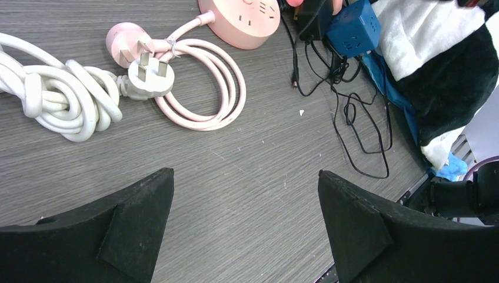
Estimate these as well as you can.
I want to know how far the white plug near [151, 75] is from the camera.
About 8 in

From the black adapter near [314, 32], how far is the white plug near [151, 75]?
About 10 in

Find the distance between the blue cube socket near [354, 32] and the camera.
About 15 in

